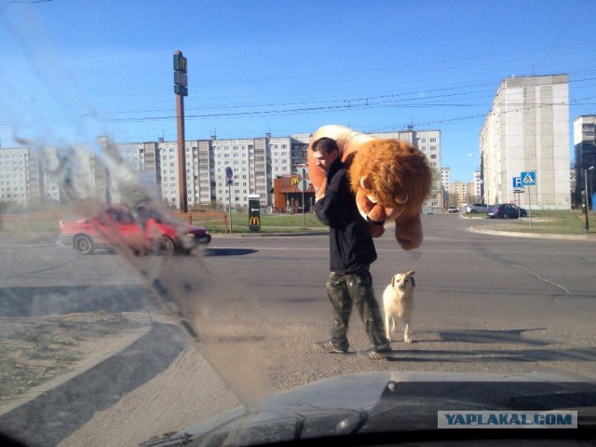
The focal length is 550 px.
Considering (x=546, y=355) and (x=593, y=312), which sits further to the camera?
(x=593, y=312)

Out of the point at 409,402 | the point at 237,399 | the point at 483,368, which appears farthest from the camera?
the point at 483,368

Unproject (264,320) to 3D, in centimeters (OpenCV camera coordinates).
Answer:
(-32, 94, 525)

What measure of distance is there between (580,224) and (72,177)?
30.7 meters

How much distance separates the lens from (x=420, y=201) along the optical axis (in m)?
4.05

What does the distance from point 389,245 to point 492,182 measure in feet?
189

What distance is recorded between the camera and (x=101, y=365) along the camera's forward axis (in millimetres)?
4730

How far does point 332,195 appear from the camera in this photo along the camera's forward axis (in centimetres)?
443

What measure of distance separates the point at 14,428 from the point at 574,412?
125 inches

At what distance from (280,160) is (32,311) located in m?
12.2

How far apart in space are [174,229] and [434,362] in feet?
10.5

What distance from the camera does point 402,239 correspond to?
14.7ft

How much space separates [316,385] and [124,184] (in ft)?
5.20

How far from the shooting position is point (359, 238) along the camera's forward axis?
473cm

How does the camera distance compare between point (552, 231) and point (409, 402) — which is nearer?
point (409, 402)

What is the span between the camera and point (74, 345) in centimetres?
537

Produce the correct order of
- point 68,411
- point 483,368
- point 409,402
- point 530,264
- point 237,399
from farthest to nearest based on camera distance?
point 530,264, point 483,368, point 68,411, point 237,399, point 409,402

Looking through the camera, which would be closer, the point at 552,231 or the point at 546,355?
the point at 546,355

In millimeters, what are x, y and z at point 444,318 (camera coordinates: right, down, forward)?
(1880, 1212, 7000)

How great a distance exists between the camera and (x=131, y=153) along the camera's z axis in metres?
2.73

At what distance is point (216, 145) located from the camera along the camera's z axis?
20188 millimetres

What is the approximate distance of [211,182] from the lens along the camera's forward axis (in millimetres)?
23281

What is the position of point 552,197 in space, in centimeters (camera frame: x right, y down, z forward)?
(3008, -302, 6450)
